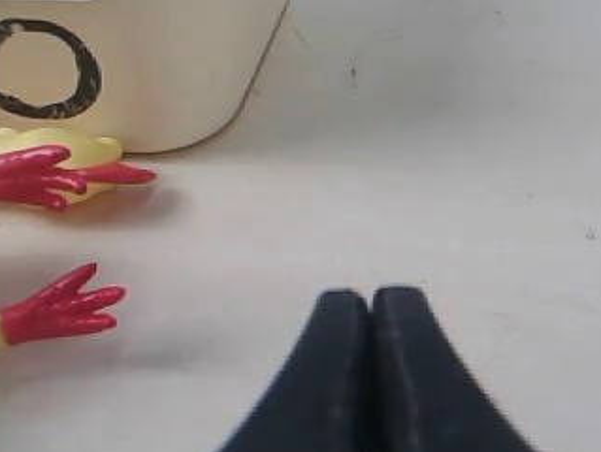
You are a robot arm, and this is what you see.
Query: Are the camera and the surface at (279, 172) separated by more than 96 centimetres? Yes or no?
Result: No.
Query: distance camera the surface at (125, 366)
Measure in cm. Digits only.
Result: 37.8
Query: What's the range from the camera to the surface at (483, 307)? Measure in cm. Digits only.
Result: 38.6
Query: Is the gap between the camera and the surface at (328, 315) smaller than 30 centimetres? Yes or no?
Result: Yes.
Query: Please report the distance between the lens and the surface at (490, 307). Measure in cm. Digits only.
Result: 38.6
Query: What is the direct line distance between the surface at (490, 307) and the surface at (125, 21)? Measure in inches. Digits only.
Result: 8.2
